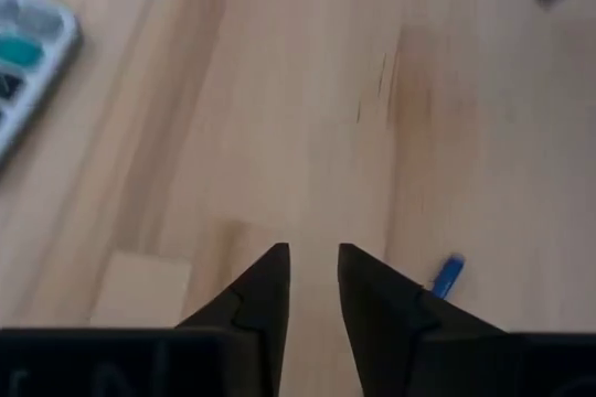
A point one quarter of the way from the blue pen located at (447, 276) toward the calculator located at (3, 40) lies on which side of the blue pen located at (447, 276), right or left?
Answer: left
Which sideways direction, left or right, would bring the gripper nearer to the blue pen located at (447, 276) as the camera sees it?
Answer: right
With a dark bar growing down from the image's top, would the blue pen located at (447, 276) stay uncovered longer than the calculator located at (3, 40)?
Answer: yes
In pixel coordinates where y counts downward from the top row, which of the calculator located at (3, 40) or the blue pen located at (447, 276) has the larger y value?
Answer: the blue pen
